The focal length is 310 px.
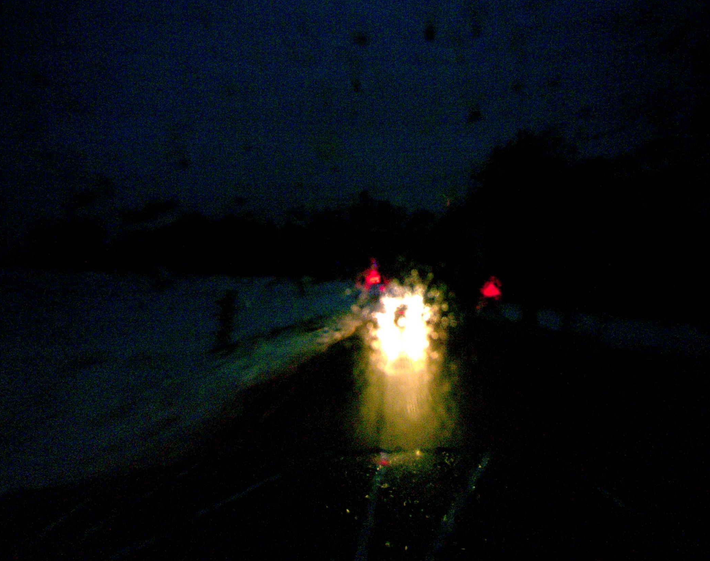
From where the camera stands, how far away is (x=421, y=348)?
930 cm

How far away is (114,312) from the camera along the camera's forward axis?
15.3 metres

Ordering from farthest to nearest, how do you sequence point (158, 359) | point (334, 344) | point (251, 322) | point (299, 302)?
point (299, 302) > point (251, 322) > point (334, 344) > point (158, 359)

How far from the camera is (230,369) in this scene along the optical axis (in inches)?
256

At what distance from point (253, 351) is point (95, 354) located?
331 centimetres

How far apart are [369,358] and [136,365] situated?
4905 millimetres

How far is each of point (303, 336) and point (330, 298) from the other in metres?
20.2

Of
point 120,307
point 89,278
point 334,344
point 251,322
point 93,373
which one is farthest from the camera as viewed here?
point 89,278

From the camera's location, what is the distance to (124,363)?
6.88m

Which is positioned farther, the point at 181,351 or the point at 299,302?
the point at 299,302

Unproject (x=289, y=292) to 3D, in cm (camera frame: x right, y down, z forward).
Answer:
(-704, 135, 3530)

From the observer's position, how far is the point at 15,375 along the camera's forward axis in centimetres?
572

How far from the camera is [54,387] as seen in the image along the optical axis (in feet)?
17.4

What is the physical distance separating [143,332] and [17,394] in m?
6.03

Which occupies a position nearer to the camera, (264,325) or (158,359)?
(158,359)

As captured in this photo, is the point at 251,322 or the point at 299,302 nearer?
the point at 251,322

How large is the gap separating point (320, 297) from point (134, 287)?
53.0 ft

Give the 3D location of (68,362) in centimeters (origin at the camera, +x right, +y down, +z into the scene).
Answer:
(-564, 165, 673)

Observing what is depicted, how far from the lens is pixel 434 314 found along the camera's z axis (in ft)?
77.6

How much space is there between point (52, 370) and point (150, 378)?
5.59ft

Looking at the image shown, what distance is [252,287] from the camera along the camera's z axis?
38.8m

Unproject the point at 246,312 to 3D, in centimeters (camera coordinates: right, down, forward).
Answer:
(-571, 175, 1728)

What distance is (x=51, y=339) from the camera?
895 centimetres
